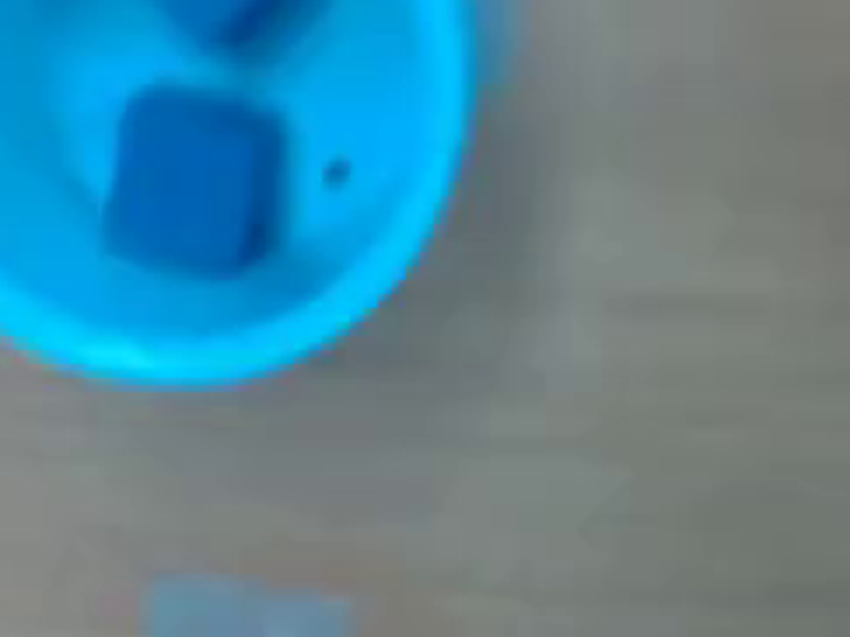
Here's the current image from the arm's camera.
The cube @ column 197, row 155 is at a depth of 38.3 cm.
A grasp on the cube @ column 197, row 155 requires a jaw opening of about 2.9 cm.
